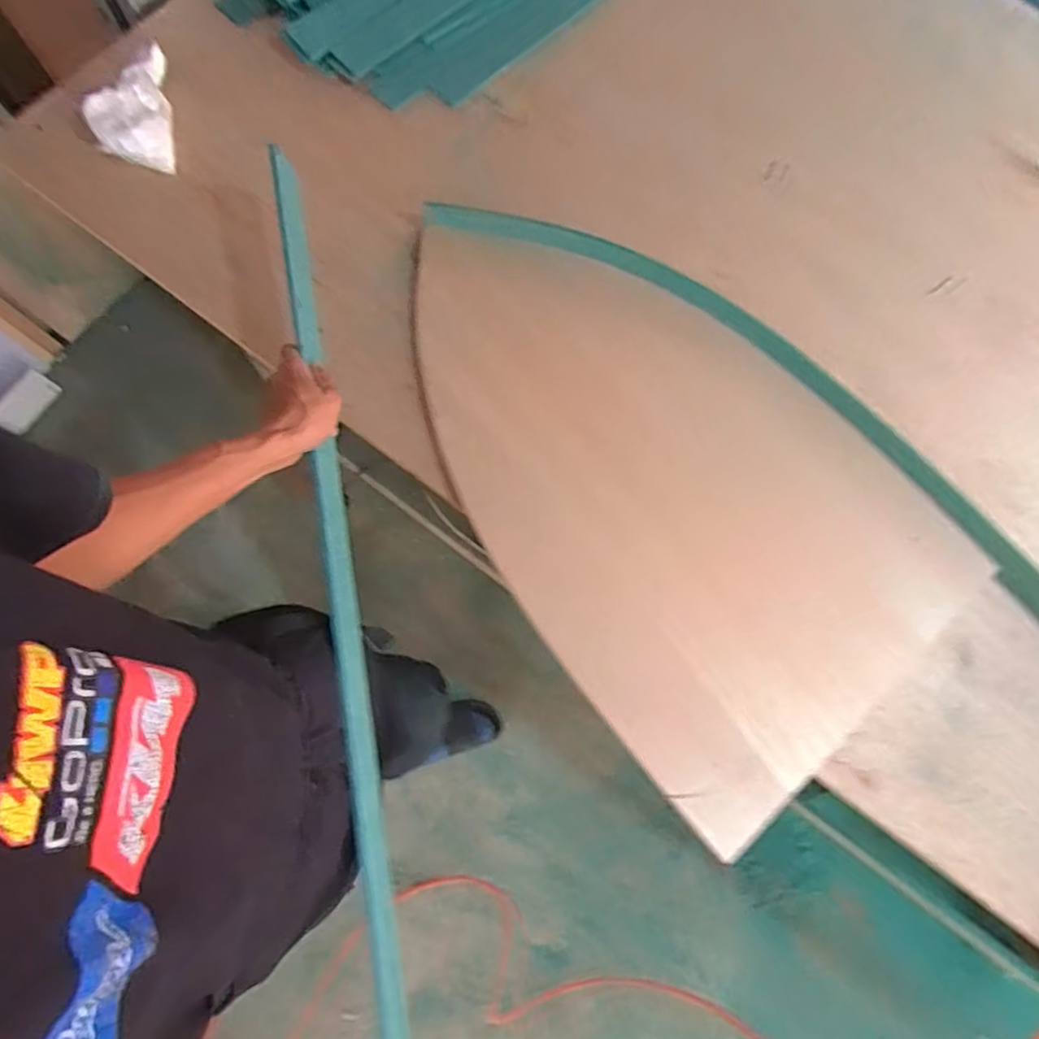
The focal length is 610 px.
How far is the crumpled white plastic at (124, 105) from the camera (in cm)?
81.7
